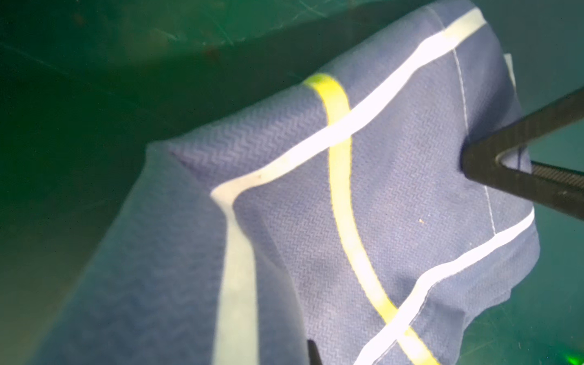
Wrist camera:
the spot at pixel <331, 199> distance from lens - 10.6 centimetres.
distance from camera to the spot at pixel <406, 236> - 12.4 centimetres.
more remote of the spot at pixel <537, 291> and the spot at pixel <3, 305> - The spot at pixel <537, 291>.
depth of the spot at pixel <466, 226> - 13.6 centimetres.
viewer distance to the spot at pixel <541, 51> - 15.4 centimetres.
